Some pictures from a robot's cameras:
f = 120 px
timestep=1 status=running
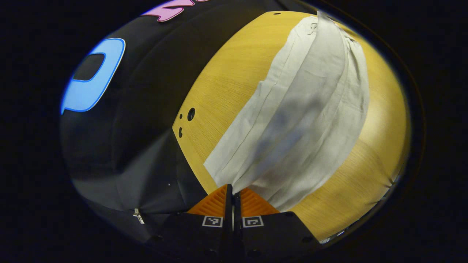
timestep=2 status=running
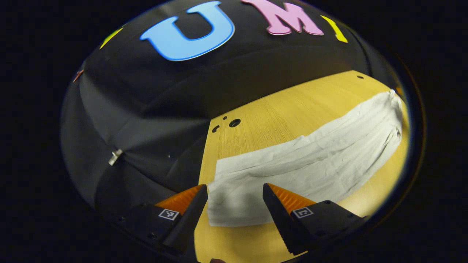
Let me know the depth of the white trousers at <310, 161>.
The white trousers at <310, 161> lie at roughly 20.1 centimetres from the camera.
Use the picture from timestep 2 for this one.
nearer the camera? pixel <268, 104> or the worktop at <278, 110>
Comparing how far pixel <268, 104> and the worktop at <278, 110> are from the camera, the nearer is the worktop at <278, 110>.
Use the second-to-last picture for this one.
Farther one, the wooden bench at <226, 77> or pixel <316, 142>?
Between the wooden bench at <226, 77> and pixel <316, 142>, the more distant from the lens is the wooden bench at <226, 77>.
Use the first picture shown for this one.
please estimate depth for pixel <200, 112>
Relative to the camera, pixel <200, 112> sits at a depth of 37.9 centimetres.
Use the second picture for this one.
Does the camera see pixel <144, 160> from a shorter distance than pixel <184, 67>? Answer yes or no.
no
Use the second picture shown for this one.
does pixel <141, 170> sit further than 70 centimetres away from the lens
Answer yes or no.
no
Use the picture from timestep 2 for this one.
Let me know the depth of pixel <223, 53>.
The scene depth at pixel <223, 53> is 33.1 centimetres.
